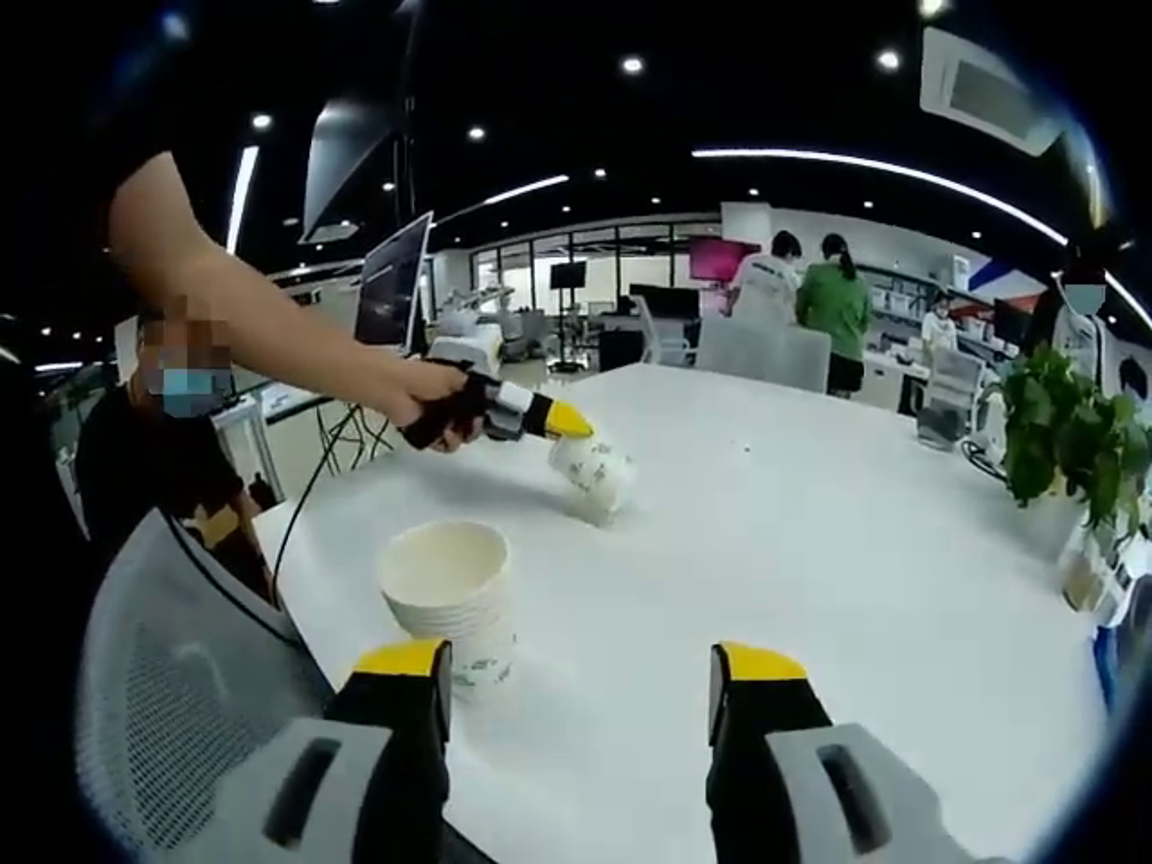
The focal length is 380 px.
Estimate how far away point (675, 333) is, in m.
4.034
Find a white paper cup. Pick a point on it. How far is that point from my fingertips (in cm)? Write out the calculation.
Where the fingertips would meet: pixel (608, 619), depth ≈ 12.8 cm
White paper cup: pixel (594, 463), depth ≈ 38.1 cm
Ahead = object depth - fingertip depth = 38.1 - 12.8 = 25.3 cm
Right of the fingertips ≈ 0.7 cm
Down from the fingertips ≈ -5.6 cm
Total distance = √(ahead² + right² + down²) = √(25.3² + 0.7² + (-5.6)²) = 25.9 cm
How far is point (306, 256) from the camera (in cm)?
415.2
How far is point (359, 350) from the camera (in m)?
0.294
